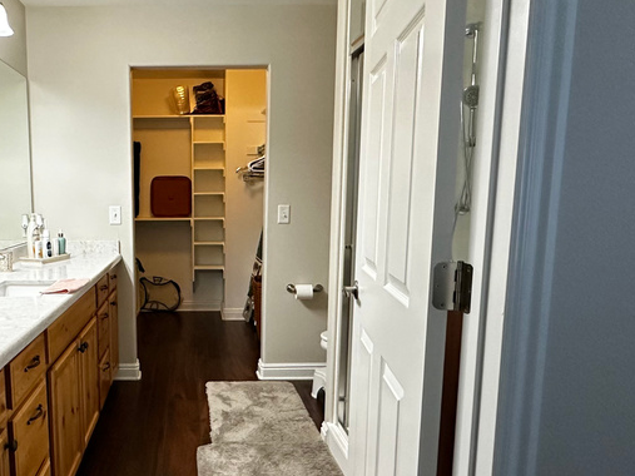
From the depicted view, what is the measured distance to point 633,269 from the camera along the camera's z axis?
31.4 inches

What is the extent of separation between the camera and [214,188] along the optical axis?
15.9 ft

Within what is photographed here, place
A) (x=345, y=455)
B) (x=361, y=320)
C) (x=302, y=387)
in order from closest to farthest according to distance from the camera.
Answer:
(x=361, y=320)
(x=345, y=455)
(x=302, y=387)

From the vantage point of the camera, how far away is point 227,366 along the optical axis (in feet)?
11.0

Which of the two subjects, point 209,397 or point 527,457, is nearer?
point 527,457

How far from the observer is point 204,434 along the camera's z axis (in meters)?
2.33

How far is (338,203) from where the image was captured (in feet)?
7.70

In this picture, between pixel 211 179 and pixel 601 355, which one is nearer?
pixel 601 355

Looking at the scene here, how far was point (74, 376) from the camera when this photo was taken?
1.74 meters

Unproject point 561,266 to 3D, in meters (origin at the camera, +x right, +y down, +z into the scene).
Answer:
(0.32, 0.04, 0.77)

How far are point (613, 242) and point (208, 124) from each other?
4394 millimetres

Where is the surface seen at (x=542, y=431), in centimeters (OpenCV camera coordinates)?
(31, 29, 79)

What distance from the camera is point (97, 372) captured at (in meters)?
2.19

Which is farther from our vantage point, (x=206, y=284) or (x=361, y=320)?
(x=206, y=284)

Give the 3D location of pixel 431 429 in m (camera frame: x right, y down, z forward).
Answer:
(0.20, 0.37, 0.98)

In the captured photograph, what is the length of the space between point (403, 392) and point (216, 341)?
3097 millimetres

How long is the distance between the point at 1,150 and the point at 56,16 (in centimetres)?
100

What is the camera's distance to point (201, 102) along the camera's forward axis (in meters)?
4.57

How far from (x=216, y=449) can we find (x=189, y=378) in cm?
96

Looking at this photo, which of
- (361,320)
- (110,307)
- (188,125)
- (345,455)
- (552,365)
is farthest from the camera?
(188,125)

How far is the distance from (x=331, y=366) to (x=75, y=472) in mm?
1293

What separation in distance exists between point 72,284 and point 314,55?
2.14 m

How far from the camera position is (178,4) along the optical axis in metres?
2.87
